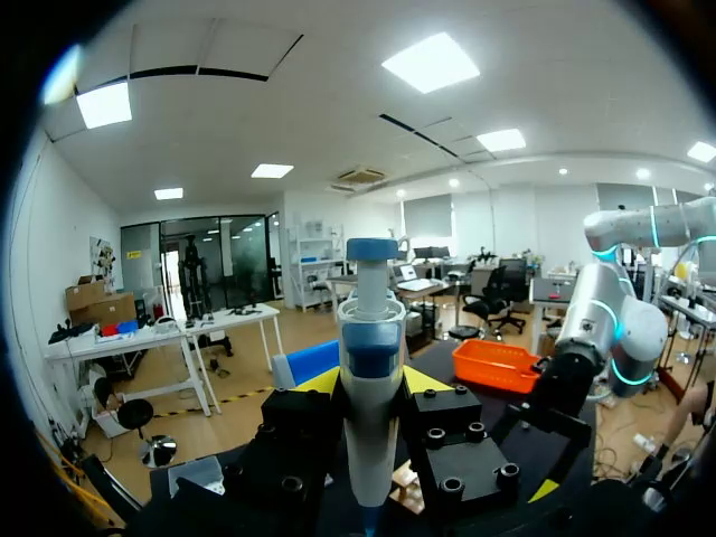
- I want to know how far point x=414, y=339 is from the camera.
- ~2.88 metres
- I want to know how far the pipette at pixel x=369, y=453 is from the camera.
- ~0.08 metres
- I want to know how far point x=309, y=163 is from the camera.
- ~3.38 metres
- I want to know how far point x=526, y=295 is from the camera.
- ~2.70 metres
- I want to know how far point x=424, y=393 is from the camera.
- ~0.07 metres
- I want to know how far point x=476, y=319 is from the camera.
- ~3.37 metres
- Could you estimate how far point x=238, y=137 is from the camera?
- ~2.08 metres
